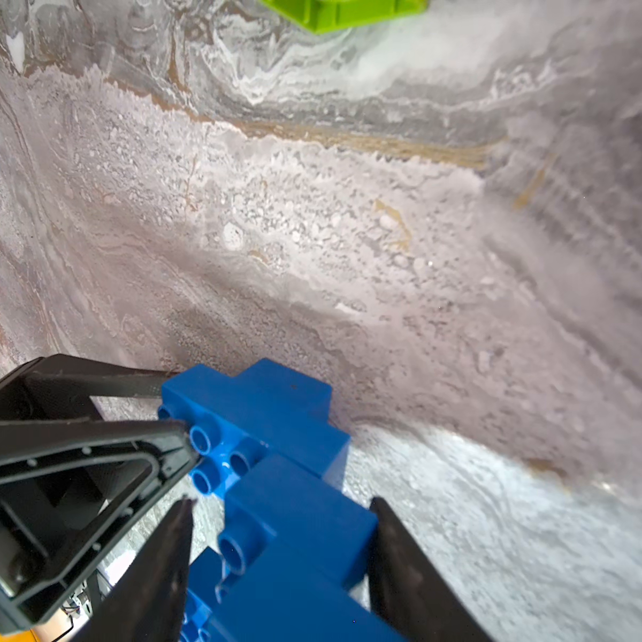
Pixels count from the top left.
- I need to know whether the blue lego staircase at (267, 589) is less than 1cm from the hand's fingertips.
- no
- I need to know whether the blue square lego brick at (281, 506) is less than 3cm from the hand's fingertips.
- yes
